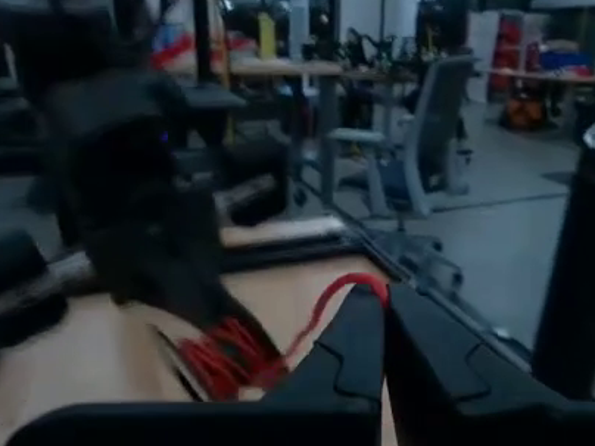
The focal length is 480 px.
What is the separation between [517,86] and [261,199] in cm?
643.2

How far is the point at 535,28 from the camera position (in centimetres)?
557.0

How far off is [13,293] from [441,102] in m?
2.02

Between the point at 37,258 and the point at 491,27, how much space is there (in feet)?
21.41

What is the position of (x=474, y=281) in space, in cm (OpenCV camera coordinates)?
(94.3, 31.3, 246.8)

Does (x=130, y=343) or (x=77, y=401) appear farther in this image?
(x=130, y=343)

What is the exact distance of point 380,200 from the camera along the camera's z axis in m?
2.19

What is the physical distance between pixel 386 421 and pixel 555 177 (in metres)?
4.54

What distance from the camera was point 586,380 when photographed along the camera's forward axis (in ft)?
3.28

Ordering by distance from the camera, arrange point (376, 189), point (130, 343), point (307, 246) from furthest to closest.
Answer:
point (376, 189), point (307, 246), point (130, 343)

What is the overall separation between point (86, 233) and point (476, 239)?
9.923 feet

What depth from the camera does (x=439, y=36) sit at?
436.9 centimetres

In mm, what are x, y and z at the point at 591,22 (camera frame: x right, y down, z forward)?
(3346, -2284, 5147)

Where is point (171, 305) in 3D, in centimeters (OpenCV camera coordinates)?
(-6.8, 4.5, 26.6)

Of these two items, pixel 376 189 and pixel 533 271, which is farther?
pixel 533 271

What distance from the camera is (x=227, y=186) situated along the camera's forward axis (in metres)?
0.31

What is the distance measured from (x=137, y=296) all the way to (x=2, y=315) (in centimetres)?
6.4

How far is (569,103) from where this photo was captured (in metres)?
5.49

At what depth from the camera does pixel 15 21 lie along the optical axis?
26.6 centimetres

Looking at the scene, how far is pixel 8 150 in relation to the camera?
39.27 inches

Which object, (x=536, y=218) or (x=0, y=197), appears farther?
(x=0, y=197)

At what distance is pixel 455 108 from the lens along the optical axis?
6.995ft

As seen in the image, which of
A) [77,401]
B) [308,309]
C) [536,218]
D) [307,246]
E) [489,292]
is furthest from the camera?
[536,218]
